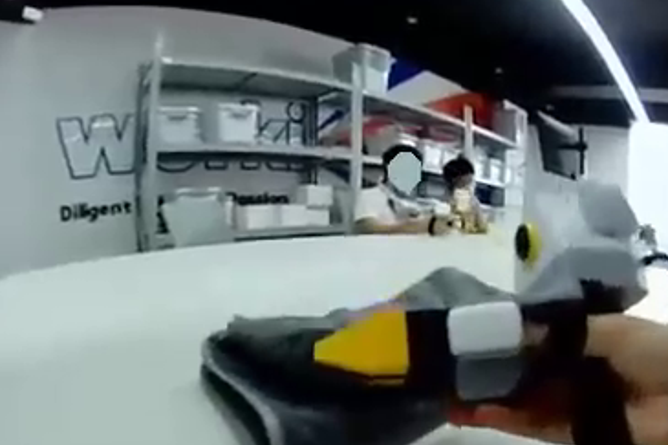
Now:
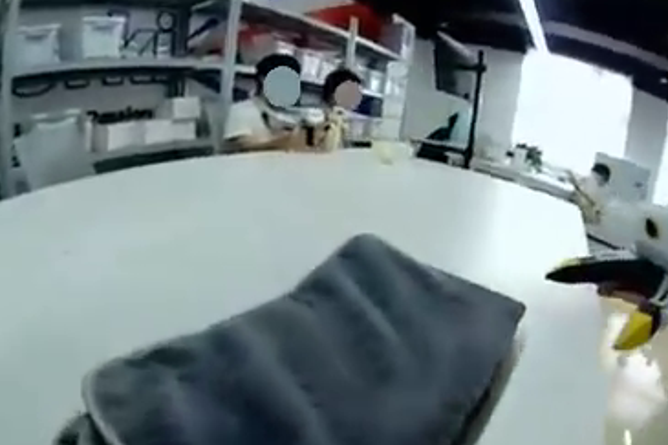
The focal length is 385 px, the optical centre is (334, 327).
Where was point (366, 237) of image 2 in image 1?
[450, 268]
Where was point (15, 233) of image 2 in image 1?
[170, 269]
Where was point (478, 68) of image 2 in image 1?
[580, 146]
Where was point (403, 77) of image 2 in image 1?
[521, 166]
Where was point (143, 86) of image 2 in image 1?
[279, 173]
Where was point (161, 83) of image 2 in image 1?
[296, 171]
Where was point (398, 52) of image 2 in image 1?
[513, 139]
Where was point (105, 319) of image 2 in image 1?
[248, 314]
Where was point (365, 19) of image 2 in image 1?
[478, 107]
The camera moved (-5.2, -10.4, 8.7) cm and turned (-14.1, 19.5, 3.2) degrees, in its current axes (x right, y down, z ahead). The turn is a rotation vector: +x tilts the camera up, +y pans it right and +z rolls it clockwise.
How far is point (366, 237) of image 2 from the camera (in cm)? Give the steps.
Match in image 1: (450, 268)
Lens distortion: small
Corrected for the turn = (450, 268) rotated by (14.1, -19.5, -3.2) degrees = (312, 166)
Parallax in y = 166 - 237 = -71 px
Pixels from centre = 166 - 327 = -161 px
Depth = (focal length × move down - pixels from centre × move ahead) / parallax = (385 × (-10.4) - (-161) × 8.7) / (-71) = (-4004 - (-1400.7)) / (-71) = -2603.3 / (-71) = 36.7 cm
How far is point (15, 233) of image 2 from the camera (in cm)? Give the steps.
Match in image 1: (170, 269)
Lens distortion: too large to triangulate
Depth ≈ 47.1 cm
